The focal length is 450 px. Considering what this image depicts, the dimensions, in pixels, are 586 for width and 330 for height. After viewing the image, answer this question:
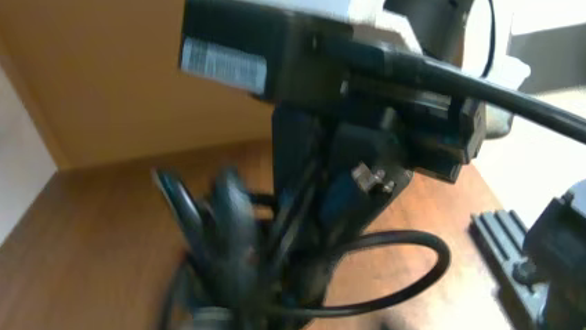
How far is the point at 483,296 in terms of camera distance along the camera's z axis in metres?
0.513

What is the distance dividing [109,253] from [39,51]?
16.62 inches

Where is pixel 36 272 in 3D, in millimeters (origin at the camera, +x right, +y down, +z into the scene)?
(-389, 164, 685)

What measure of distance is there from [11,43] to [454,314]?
0.870 meters

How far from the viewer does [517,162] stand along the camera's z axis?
206.7 centimetres

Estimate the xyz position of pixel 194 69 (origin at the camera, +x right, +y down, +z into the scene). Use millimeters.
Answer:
(-30, -29, 136)

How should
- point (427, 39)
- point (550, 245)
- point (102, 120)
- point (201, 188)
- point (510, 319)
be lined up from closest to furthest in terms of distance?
point (427, 39)
point (550, 245)
point (510, 319)
point (201, 188)
point (102, 120)

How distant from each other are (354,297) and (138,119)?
0.596 metres

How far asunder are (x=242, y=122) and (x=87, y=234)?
35.6 cm

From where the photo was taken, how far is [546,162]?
6.655 feet

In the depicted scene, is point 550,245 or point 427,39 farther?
point 550,245

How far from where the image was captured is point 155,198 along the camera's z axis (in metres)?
0.807

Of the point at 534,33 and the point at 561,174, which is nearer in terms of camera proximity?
the point at 561,174

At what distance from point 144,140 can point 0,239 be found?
1.023ft

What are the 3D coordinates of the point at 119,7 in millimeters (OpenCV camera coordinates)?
(-306, -279, 803)

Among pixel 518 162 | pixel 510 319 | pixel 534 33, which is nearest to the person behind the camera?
pixel 510 319

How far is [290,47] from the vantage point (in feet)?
0.397

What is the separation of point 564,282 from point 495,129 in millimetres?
2055

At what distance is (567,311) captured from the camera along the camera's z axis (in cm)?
39.8

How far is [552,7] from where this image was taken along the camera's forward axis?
2.263m

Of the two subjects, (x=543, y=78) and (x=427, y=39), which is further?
(x=543, y=78)

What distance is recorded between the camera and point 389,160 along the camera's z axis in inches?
7.12

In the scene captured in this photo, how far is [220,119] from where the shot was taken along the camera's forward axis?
920 mm
